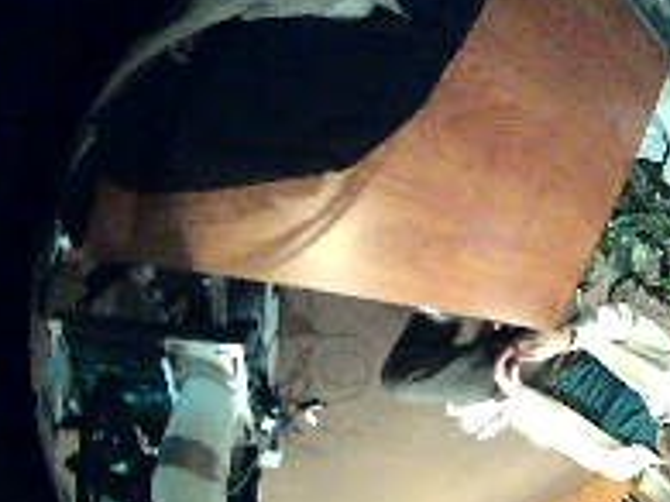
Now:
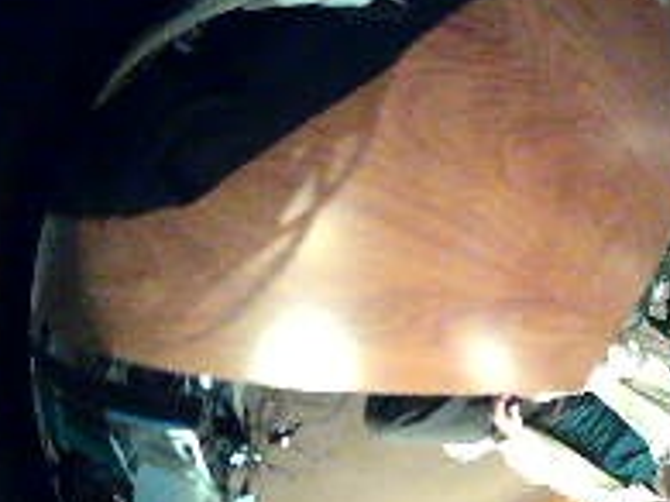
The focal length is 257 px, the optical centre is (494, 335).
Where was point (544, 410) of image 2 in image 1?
[543, 371]
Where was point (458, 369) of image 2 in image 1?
[430, 287]
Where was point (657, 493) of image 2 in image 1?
[659, 454]
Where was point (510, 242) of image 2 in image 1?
[453, 195]
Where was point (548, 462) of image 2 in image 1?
[549, 422]
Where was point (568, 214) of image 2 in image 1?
[497, 174]
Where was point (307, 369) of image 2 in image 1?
[330, 277]
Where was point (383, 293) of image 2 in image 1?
[374, 229]
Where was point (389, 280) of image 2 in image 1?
[378, 220]
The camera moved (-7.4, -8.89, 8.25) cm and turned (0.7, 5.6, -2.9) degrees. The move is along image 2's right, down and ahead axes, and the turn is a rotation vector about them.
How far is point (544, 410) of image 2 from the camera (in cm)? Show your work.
Same point in image 1: (543, 371)
Lens distortion: small
With the camera's turn undone = (543, 371) rotated by (-0.7, -5.6, 2.9) degrees = (516, 375)
Disparity in y = 375 - 410 = -35 px
Pixels from centre = 375 - 335 = 40 px
Depth = (focal length * move down - pixels from centre * move ahead) / disparity = (257 * (-8.89) - 40 * 8.25) / (-35) = (-2284.73 - 330) / (-35) = -2614.73 / (-35) = 74.7 cm
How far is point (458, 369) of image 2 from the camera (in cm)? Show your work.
Same point in image 1: (430, 287)
Lens distortion: small
With the camera's turn undone = (430, 287) rotated by (-0.7, -5.6, 2.9) degrees = (405, 285)
Disparity in y = 285 - 369 = -84 px
Pixels from centre = 285 - 335 = -50 px
Depth = (focal length * move down - pixels from centre * move ahead) / disparity = (257 * (-8.89) - (-50) * 8.25) / (-84) = (-2284.73 - (-412.5)) / (-84) = -1872.23 / (-84) = 22.3 cm
